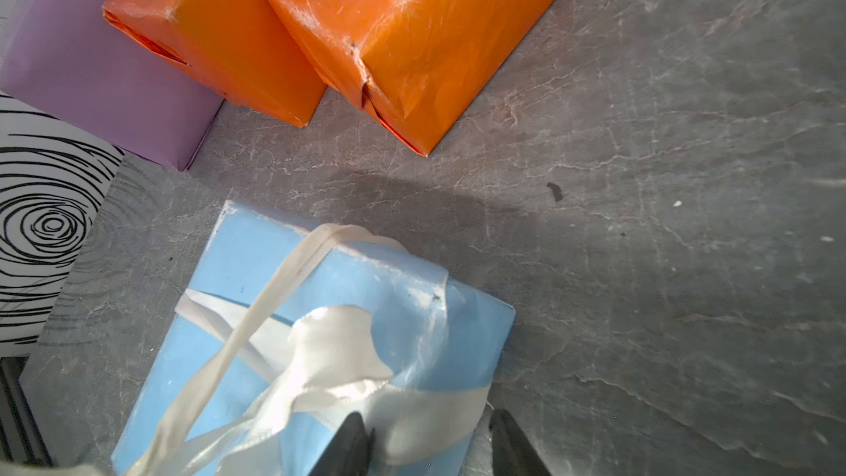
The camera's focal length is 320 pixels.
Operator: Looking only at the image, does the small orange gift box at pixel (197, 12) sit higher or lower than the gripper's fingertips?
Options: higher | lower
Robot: higher
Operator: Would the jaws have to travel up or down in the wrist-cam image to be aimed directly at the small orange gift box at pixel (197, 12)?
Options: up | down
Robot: up
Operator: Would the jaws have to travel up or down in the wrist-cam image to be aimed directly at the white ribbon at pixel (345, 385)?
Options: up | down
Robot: up
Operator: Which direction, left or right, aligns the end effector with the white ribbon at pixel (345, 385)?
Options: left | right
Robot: left
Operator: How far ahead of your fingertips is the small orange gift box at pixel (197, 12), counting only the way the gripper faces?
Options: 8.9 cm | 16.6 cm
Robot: 16.6 cm
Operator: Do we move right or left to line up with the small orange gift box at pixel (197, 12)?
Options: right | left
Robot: left
